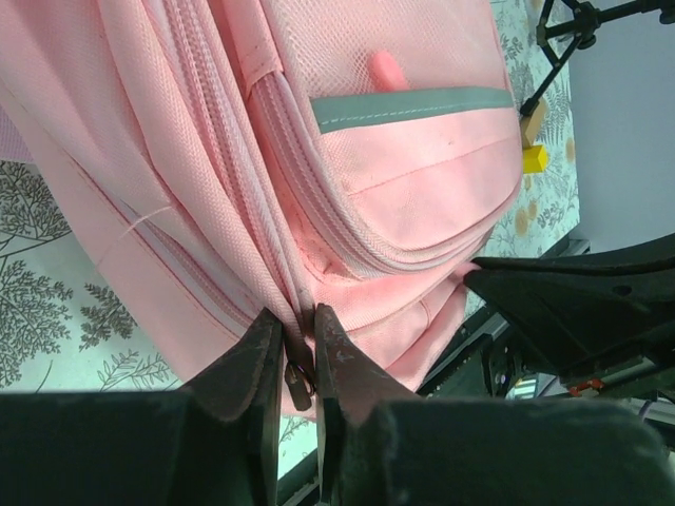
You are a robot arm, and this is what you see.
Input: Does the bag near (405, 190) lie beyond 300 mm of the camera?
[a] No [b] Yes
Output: [a]
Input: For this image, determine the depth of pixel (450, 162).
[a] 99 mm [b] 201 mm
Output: [b]
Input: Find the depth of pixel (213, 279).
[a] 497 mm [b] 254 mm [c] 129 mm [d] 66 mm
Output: [c]
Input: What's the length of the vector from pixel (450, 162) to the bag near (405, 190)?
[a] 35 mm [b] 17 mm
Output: [a]
